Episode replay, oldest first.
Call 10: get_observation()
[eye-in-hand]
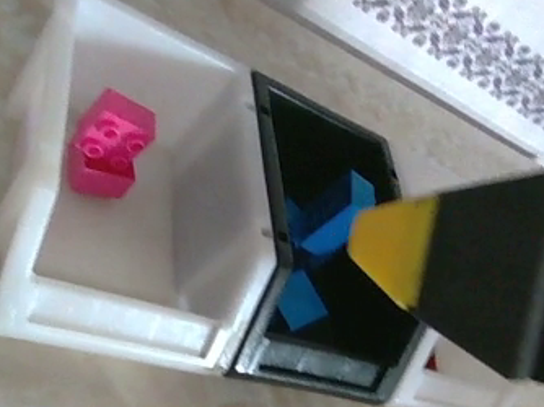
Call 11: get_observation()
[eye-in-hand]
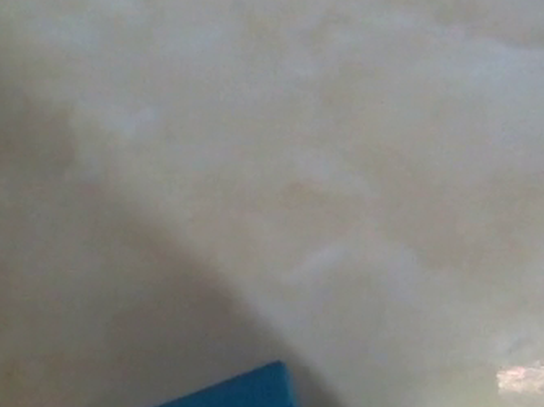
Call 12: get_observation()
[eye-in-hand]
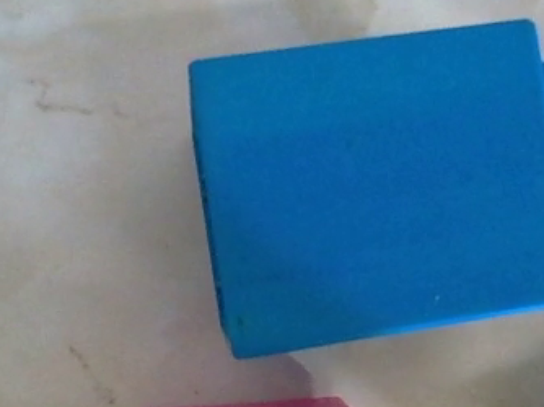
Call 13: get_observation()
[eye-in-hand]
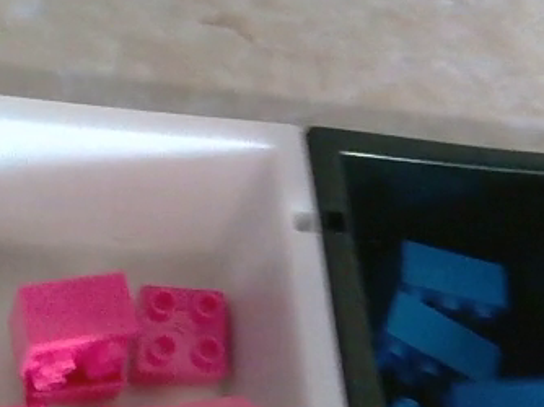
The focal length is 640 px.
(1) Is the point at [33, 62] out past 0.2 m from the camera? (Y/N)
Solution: Y
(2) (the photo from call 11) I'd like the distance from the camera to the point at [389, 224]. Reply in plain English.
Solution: Around 0.089 m.
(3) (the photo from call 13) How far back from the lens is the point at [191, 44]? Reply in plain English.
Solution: The point at [191, 44] sits about 0.315 m away.
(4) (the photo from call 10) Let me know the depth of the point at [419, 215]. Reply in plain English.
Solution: Depth: 0.185 m.
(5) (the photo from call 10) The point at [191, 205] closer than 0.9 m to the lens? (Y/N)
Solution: Y
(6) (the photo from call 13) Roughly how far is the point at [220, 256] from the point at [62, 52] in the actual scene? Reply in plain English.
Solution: Roughly 0.120 m in a straight line.
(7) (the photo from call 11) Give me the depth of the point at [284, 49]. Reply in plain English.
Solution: The camera is 0.088 m from the point at [284, 49].
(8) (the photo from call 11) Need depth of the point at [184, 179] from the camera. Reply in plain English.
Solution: I'd estimate 0.087 m.
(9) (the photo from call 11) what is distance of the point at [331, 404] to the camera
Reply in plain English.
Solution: I'd estimate 0.090 m.
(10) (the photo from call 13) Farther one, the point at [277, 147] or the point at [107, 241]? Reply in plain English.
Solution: The point at [107, 241], it's more distant.
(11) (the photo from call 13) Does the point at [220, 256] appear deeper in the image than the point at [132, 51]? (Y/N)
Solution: N
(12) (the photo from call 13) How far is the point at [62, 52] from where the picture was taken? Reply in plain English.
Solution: Depth: 0.287 m.
